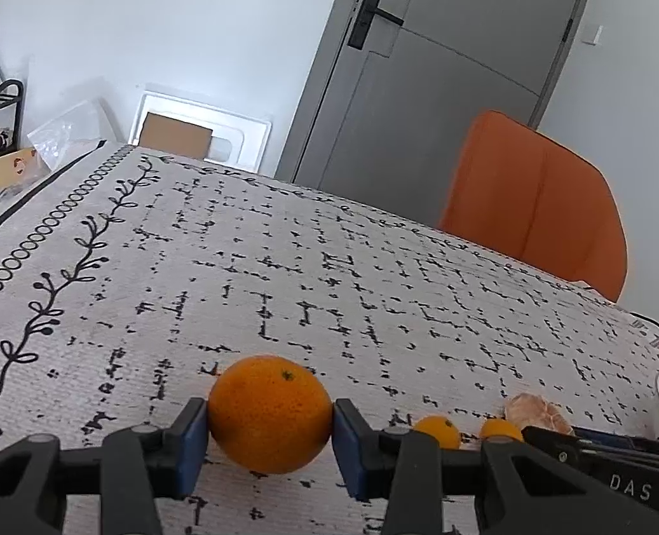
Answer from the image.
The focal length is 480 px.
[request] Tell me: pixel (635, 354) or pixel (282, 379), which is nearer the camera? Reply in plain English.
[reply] It's pixel (282, 379).
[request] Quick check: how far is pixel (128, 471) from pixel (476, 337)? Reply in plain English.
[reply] I get 285 mm.
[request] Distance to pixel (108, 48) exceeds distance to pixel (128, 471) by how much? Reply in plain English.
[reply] by 1306 mm
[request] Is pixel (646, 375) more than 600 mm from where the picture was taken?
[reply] No
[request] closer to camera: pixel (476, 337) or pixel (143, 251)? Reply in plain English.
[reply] Pixel (143, 251), it seems.
